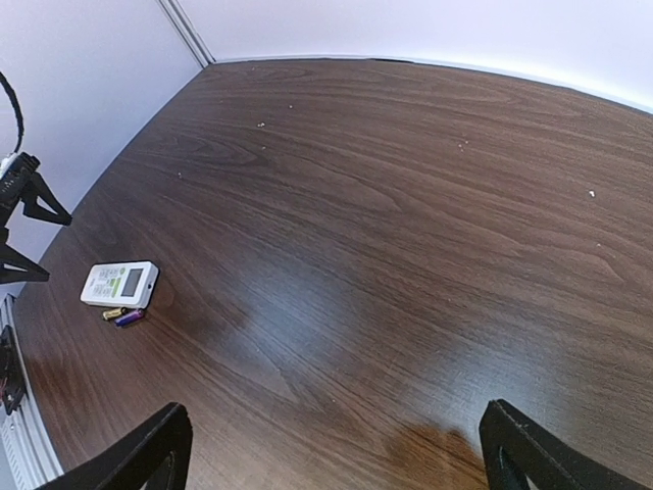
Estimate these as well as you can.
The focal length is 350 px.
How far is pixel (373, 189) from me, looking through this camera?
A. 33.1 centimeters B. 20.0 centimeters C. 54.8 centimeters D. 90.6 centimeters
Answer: A
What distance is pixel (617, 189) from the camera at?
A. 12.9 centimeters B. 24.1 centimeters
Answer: B
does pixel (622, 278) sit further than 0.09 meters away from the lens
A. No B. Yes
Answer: B
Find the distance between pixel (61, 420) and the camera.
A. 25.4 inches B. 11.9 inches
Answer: B
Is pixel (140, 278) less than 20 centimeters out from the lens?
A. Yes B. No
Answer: B
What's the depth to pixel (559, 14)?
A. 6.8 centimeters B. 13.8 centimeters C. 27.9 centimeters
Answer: C
